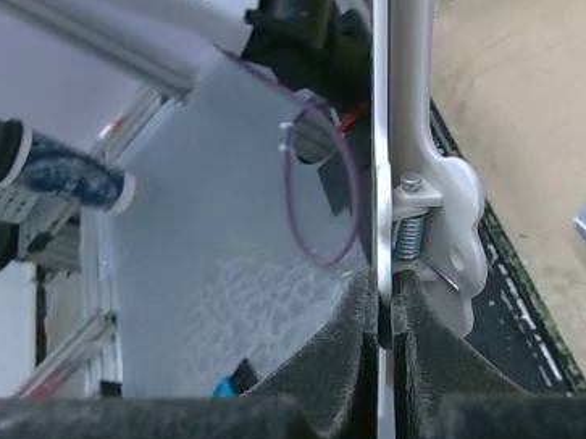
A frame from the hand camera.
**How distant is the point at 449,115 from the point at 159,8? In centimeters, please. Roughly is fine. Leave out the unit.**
26

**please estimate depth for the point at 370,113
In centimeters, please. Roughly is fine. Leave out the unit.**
62

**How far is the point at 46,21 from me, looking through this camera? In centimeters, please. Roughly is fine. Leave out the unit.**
81

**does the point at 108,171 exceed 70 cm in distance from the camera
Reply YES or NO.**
YES.

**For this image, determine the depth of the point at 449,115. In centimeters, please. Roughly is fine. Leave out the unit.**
55

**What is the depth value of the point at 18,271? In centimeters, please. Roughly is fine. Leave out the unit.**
363

